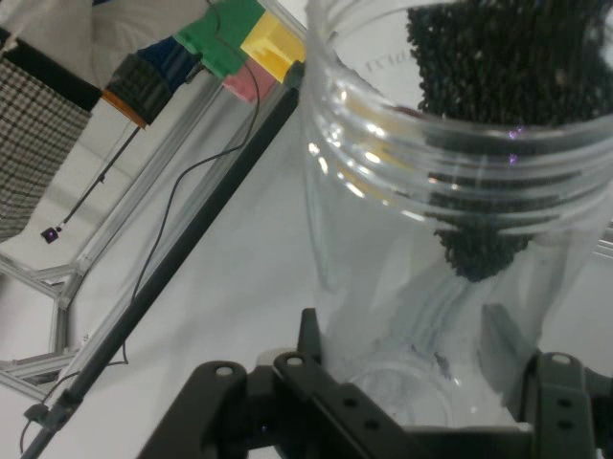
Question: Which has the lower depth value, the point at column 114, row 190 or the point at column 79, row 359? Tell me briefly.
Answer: I'd say the point at column 79, row 359.

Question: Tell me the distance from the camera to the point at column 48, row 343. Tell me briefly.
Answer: Roughly 2.60 m.

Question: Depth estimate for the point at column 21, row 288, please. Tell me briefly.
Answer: Somewhere near 3.01 m.

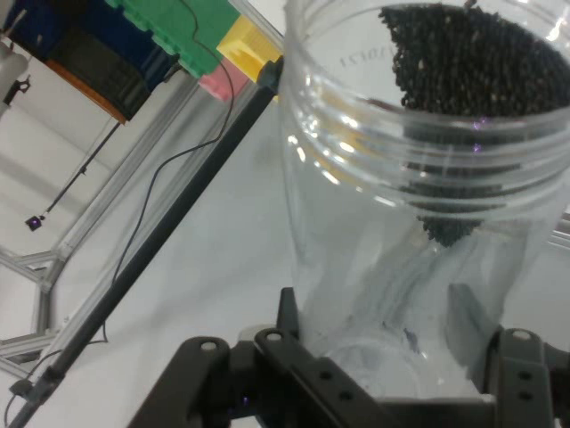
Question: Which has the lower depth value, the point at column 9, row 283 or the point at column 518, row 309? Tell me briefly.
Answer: I'd say the point at column 518, row 309.

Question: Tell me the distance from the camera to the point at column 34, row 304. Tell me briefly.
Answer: Roughly 2.72 m.

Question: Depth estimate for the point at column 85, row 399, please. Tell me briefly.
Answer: Somewhere near 1.58 m.

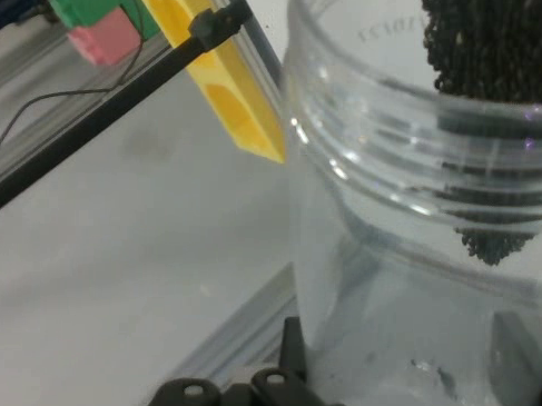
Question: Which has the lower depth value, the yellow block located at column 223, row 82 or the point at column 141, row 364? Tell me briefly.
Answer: I'd say the yellow block located at column 223, row 82.

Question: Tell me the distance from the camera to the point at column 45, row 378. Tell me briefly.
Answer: Roughly 1.15 m.

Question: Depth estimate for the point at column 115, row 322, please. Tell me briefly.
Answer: Somewhere near 1.19 m.

